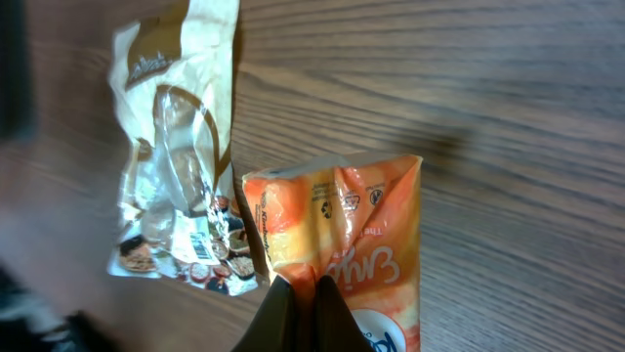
How do the surface at (125, 201) and the surface at (474, 243) compare, which is closer to the camera?
A: the surface at (125, 201)
B: the surface at (474, 243)
B

Compared to the surface at (103, 176), how much farther from the lens is the surface at (36, 250)?
A: 33.3 cm
B: 16.2 cm
B

Is the surface at (364, 29) farther from the camera than the surface at (325, 325), or is it the other way around?
A: the surface at (364, 29)
B: the surface at (325, 325)
A

Please report the distance between the lens and the surface at (262, 274).
A: 2.5 cm
B: 25.0 cm
C: 5.4 cm
D: 11.6 cm
B

Kindly provide the distance between the surface at (103, 176) and the surface at (125, 201).
A: 16.7 cm
B: 9.6 cm
B

In the actual world, the surface at (262, 274) is how far from the surface at (364, 29)?
A: 18.9 cm
B: 9.1 cm
C: 81.5 cm
D: 39.2 cm
A

Estimate the distance that separates the surface at (325, 325) and the surface at (36, 250).
A: 305.4 cm
B: 64.9 cm
C: 108.8 cm
D: 182.3 cm
B

